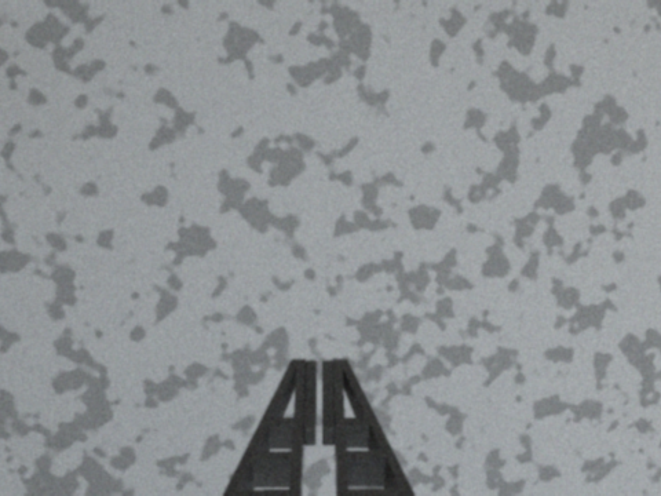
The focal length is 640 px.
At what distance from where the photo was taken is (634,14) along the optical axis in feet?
0.57

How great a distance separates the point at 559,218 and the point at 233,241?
92mm

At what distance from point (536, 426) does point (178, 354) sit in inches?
4.19

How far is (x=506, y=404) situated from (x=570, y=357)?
0.02 m

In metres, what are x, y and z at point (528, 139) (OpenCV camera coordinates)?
(0.055, -0.030, 0.174)

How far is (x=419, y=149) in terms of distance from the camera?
0.17 m

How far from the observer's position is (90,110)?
0.16 meters

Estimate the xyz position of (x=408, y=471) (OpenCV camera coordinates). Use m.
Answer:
(0.023, 0.065, 0.184)

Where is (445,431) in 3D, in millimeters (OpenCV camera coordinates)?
(33, 53, 184)

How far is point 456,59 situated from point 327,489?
12.4 centimetres

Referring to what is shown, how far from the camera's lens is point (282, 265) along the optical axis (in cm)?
16.9

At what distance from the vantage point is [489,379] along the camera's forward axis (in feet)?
0.60

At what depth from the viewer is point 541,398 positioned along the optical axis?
0.19m

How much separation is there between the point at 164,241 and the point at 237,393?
0.04 metres

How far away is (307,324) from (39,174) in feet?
0.26

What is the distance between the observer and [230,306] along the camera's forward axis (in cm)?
16.9

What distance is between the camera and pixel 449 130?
0.560ft

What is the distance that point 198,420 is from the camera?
0.17 metres
